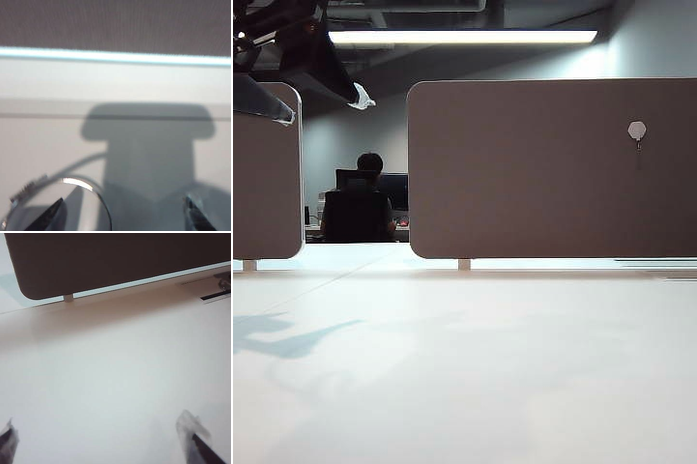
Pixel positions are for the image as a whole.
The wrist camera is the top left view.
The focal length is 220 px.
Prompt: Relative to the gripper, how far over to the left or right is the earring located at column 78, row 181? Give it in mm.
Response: 34 millimetres to the left.

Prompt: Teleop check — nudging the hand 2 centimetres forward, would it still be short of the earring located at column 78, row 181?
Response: Yes.

